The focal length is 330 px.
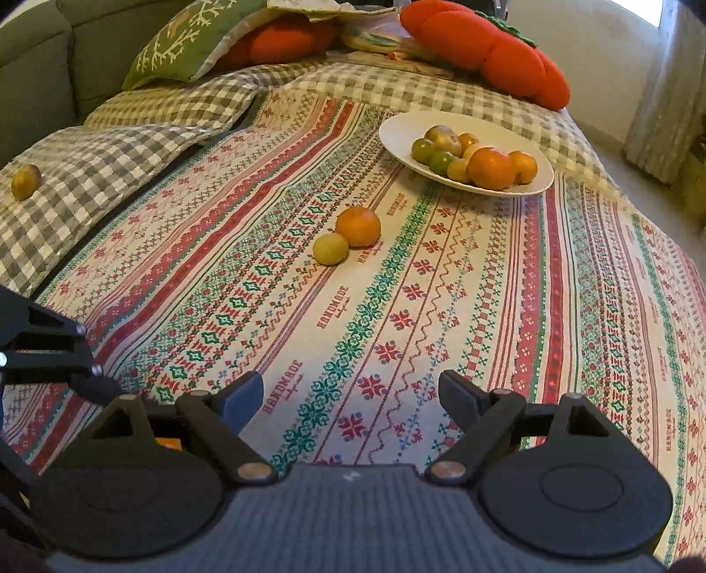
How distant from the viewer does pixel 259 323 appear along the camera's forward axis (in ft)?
0.675

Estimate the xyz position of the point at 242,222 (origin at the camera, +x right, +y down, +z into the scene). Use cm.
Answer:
(-9.7, -7.0, 27.8)

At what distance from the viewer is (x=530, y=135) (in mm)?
350

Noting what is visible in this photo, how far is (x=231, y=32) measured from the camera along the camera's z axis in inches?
15.19

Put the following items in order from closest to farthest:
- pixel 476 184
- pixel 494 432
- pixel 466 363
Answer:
pixel 494 432, pixel 466 363, pixel 476 184

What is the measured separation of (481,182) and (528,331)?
131 mm

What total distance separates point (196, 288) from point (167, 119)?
14.76 inches

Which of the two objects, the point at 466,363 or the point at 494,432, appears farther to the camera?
the point at 466,363

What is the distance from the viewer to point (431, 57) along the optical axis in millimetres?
480

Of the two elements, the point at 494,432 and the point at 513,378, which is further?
the point at 513,378

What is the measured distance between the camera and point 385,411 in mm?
169

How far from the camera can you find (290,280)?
0.769ft

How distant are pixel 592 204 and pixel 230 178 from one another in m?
0.444

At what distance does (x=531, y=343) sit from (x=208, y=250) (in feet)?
0.860

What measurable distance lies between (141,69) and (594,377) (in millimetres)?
812

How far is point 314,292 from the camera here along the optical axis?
22.7cm

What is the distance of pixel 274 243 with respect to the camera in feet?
0.858

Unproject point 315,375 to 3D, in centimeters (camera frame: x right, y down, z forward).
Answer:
(-2.0, 4.3, 18.3)

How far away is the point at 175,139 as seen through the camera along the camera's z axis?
0.330 metres

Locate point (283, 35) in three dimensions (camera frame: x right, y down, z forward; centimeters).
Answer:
(-12.7, -49.6, 45.5)

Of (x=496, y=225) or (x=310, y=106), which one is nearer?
(x=496, y=225)

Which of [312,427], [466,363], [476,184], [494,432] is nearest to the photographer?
[494,432]

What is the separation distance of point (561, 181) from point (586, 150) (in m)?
0.088
